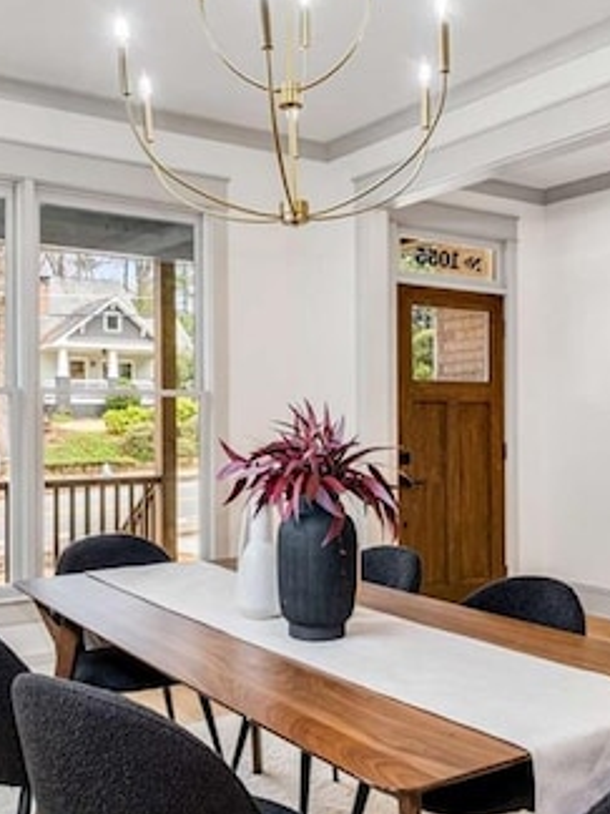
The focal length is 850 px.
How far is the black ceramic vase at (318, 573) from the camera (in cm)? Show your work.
Edges: (316, 506), (316, 641)
Physical size ≈ 31.6 cm
Apparent size = 641 - 506 = 135 px
Depth = focal length * physical size / apparent size = 850 * 31.6 / 135 = 199.0 cm
